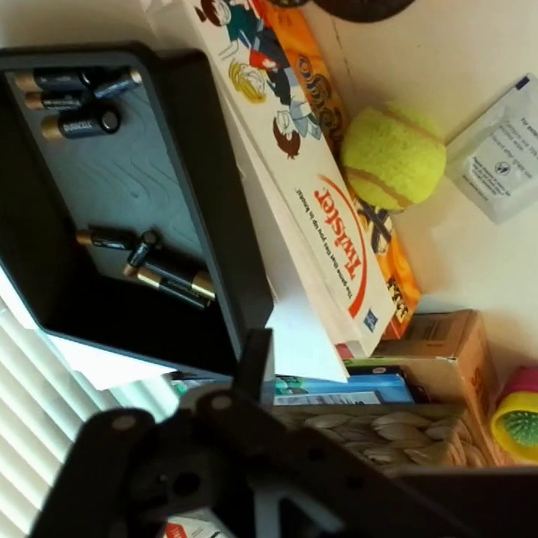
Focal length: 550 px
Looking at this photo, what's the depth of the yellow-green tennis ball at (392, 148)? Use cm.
29.9
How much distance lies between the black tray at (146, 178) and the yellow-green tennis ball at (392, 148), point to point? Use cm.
13.3
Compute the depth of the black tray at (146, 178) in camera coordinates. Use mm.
292
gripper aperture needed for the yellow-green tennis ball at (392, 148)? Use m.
0.059
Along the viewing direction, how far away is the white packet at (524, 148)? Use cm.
32.0
